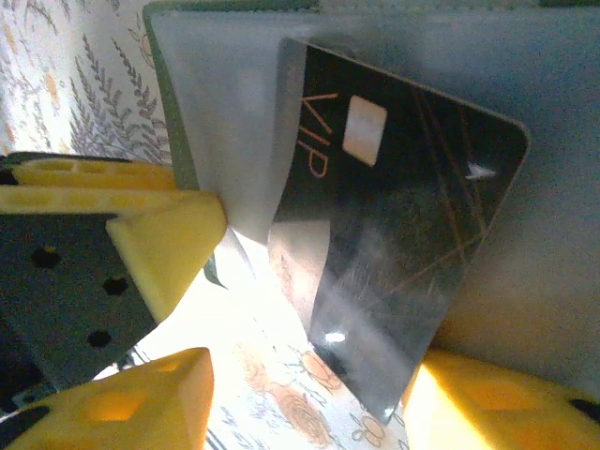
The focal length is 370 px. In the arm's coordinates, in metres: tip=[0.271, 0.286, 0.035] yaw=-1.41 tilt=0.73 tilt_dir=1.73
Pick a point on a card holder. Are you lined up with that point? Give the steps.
Card holder: at (553, 103)
Where the gripper would land, going straight down: (337, 337)
Gap right in the picture: about 0.037 m
Gap up in the picture: about 0.064 m
Picture right, in the arm's axes = (cos(yaw), sin(yaw)) = (cos(-1.41), sin(-1.41)) = (0.160, -0.987)
Picture up, in the arm's axes = (-sin(yaw), cos(yaw)) = (0.987, 0.160)
Move = gap right * picture right + gap up * picture up = 0.037 * (0.160, -0.987) + 0.064 * (0.987, 0.160) = (0.069, -0.026) m
New position = tip + move = (0.271, 0.286) + (0.069, -0.026) = (0.340, 0.260) m
Length of the move = sqrt(0.069^2 + (-0.026)^2) = 0.074 m
Lined up (within 0.02 m)? 0.074 >= 0.02, so no
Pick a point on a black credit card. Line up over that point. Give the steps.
Black credit card: at (394, 234)
Where the gripper would land, going straight down: (337, 337)
Gap right in the picture: about 0.016 m
Gap up in the picture: about 0.038 m
Picture right, in the arm's axes = (cos(yaw), sin(yaw)) = (cos(-1.41), sin(-1.41)) = (0.160, -0.987)
Picture up, in the arm's axes = (-sin(yaw), cos(yaw)) = (0.987, 0.160)
Move = gap right * picture right + gap up * picture up = 0.016 * (0.160, -0.987) + 0.038 * (0.987, 0.160) = (0.040, -0.010) m
New position = tip + move = (0.271, 0.286) + (0.040, -0.010) = (0.311, 0.276) m
Length of the move = sqrt(0.040^2 + (-0.010)^2) = 0.041 m
Lined up before moving (within 0.02 m)? 0.041 >= 0.02, so no
